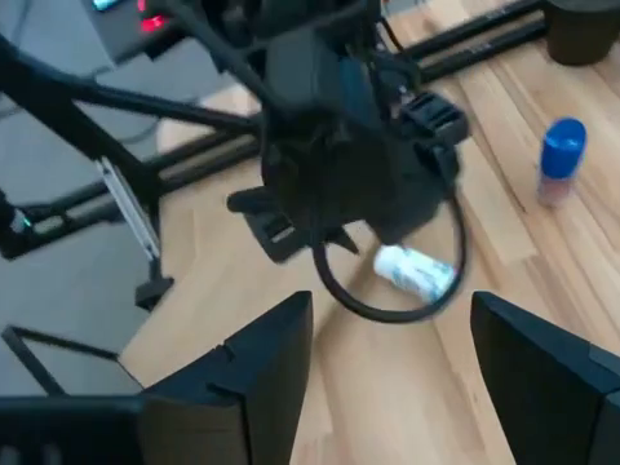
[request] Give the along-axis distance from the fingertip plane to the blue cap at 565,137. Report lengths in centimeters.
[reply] 33.0 centimeters.
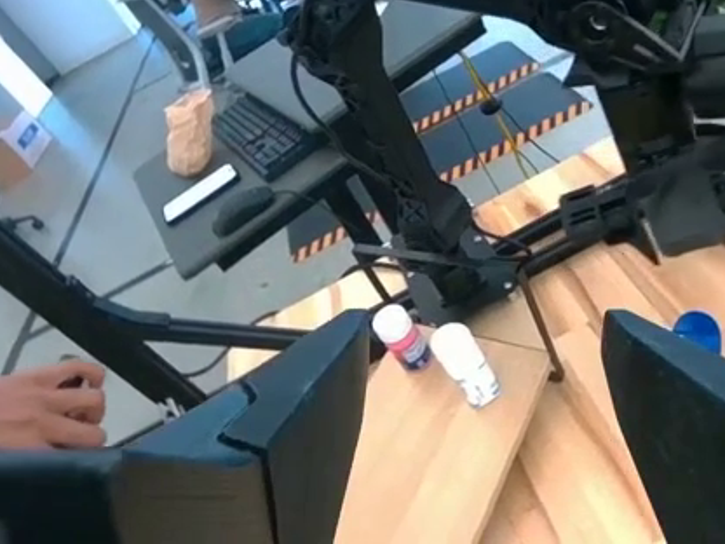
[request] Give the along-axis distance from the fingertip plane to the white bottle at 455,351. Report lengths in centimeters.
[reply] 36.3 centimeters.
